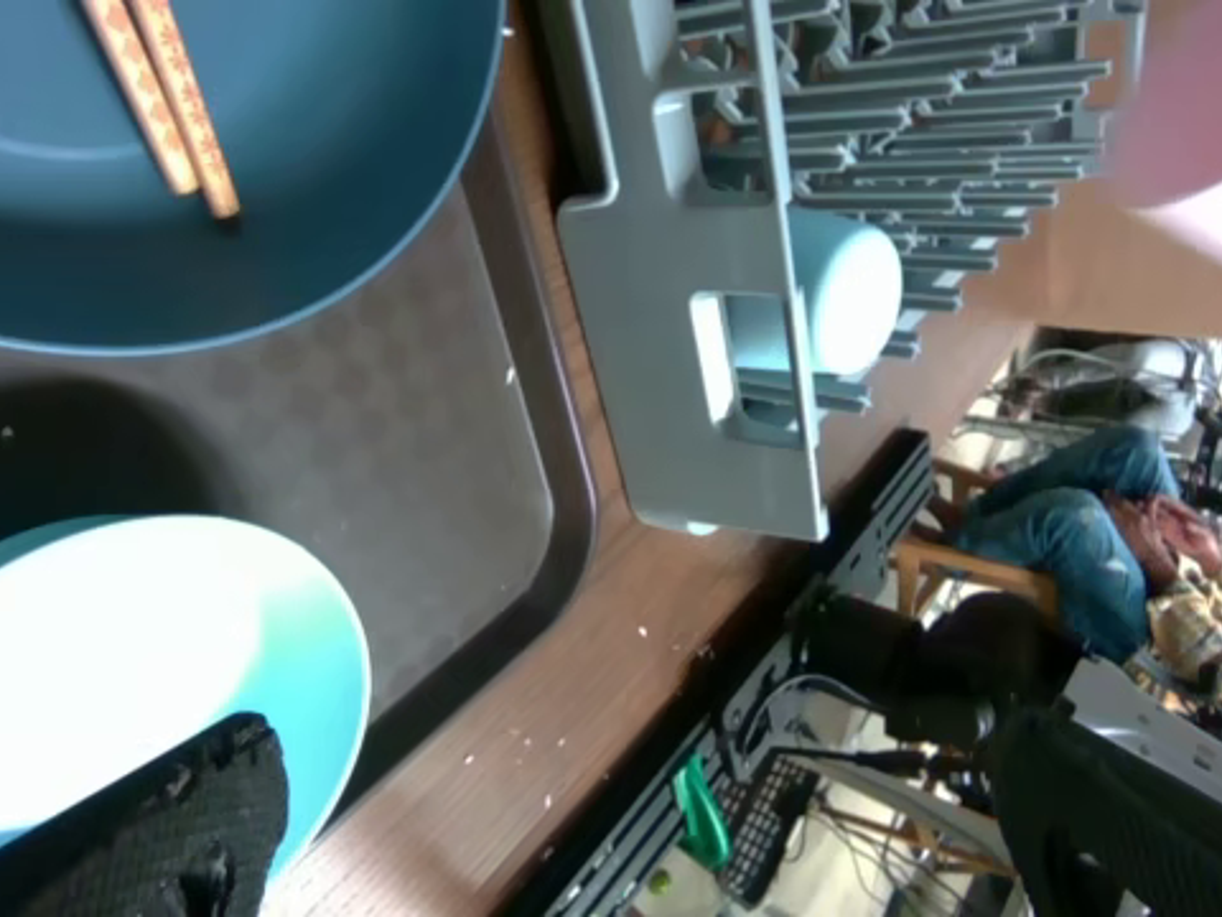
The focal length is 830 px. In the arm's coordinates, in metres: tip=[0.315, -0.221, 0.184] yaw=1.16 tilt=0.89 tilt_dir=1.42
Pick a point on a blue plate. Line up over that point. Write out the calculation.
Blue plate: at (6, 233)
Spot straight below the gripper: (68, 462)
Offset right in the picture ≈ -0.006 m
Offset up in the picture ≈ 0.057 m
Picture right, in the arm's axes = (cos(yaw), sin(yaw)) = (cos(1.16), sin(1.16)) = (0.399, 0.917)
Picture up, in the arm's axes = (-sin(yaw), cos(yaw)) = (-0.917, 0.399)
Move = offset right × picture right + offset up × picture up = -0.006 × (0.399, 0.917) + 0.057 × (-0.917, 0.399) = (-0.055, 0.017) m
New position = tip + move = (0.315, -0.221) + (-0.055, 0.017) = (0.260, -0.204) m
Length of the move = √((-0.055)² + 0.017²) = 0.058 m
Already lined up (within 0.02 m)? 0.058 ≥ 0.02, so no
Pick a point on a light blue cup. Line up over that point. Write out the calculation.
Light blue cup: at (283, 671)
Spot straight below the gripper: (68, 462)
Offset right in the picture ≈ 0.042 m
Offset up in the picture ≈ -0.070 m
Picture right, in the arm's axes = (cos(yaw), sin(yaw)) = (cos(1.16), sin(1.16)) = (0.399, 0.917)
Picture up, in the arm's axes = (-sin(yaw), cos(yaw)) = (-0.917, 0.399)
Move = offset right × picture right + offset up × picture up = 0.042 × (0.399, 0.917) + (-0.070) × (-0.917, 0.399) = (0.081, 0.011) m
New position = tip + move = (0.315, -0.221) + (0.081, 0.011) = (0.396, -0.210) m
Length of the move = √(0.081² + 0.011²) = 0.082 m
Already lined up (within 0.02 m)? 0.082 ≥ 0.02, so no
